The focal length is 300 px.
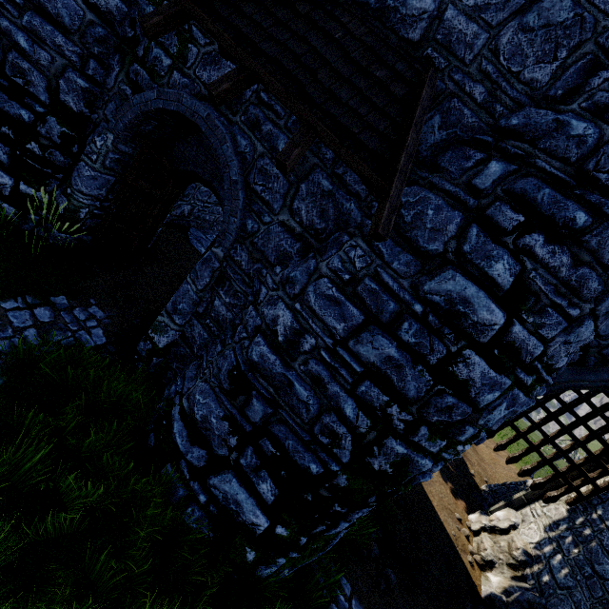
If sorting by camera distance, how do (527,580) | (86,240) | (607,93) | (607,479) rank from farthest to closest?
(607,479) → (527,580) → (86,240) → (607,93)

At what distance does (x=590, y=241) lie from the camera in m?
3.09

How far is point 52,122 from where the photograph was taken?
5.52 m

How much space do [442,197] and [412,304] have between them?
131 centimetres

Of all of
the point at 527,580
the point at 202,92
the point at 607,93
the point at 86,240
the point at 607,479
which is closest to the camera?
the point at 607,93

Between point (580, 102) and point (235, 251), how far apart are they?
4.58 m

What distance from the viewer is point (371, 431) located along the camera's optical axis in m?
3.76

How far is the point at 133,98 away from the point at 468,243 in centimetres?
584

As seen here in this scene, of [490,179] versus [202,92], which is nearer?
[490,179]

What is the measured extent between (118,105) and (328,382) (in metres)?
6.06

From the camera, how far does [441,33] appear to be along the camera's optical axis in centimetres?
360

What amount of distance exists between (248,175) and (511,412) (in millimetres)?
4911

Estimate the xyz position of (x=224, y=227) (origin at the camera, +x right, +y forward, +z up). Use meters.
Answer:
(-1.30, 4.93, 1.24)

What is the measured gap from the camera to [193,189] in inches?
408

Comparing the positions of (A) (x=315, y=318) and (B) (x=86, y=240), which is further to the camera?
(B) (x=86, y=240)

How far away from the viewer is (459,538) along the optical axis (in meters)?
9.98

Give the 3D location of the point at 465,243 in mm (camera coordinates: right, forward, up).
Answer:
(1758, 3318, 669)

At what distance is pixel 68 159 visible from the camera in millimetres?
5871

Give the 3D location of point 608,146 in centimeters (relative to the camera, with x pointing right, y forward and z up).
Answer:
(301, 302, 157)

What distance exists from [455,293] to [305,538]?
13.5 feet

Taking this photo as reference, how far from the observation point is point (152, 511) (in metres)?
4.38

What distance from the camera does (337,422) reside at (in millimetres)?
3857

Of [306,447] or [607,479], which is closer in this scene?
[306,447]
